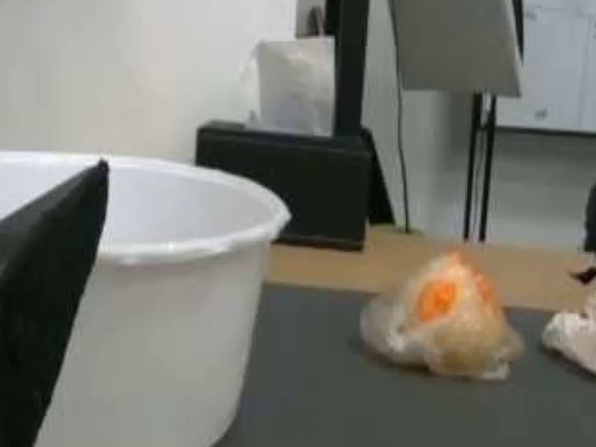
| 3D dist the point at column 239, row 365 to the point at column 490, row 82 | 174 cm |
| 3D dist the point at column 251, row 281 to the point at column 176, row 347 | 5 cm |
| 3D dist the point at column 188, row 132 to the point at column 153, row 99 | 6 cm |
